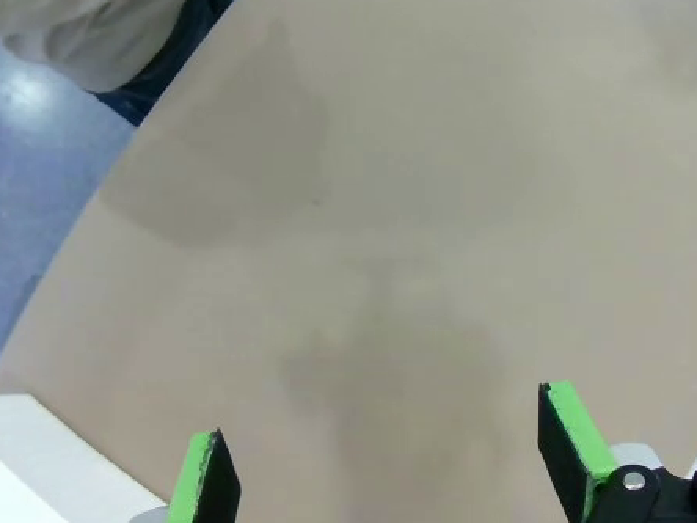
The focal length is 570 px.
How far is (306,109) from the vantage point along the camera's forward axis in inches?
19.25

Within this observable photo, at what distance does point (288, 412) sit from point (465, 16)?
1.269ft

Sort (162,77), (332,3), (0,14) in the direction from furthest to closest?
(162,77), (332,3), (0,14)

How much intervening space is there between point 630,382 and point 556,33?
32.2 cm

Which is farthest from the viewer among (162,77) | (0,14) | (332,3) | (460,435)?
(162,77)

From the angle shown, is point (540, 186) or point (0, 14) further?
point (540, 186)

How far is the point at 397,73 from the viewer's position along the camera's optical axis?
48.6 centimetres

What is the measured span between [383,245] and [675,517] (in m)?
0.396

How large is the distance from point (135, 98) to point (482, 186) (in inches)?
18.51

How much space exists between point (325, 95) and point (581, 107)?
0.231 metres

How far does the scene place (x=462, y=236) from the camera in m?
0.469

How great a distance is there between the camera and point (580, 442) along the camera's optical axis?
102 mm

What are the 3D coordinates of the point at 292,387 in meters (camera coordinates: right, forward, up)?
(-0.046, 0.468, -0.105)

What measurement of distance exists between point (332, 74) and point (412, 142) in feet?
0.312

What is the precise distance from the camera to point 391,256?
471 mm

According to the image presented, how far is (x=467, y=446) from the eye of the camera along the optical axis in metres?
0.452

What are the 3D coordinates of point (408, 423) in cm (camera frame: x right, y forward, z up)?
(5.0, 45.8, -13.4)

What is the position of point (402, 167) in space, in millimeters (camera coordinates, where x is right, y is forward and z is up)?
(46, 477, 80)

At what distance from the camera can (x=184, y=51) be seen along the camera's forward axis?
2.141ft

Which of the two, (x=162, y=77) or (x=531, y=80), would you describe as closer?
(x=531, y=80)

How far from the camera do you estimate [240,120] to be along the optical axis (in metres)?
0.493

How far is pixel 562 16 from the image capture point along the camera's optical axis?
0.481 metres
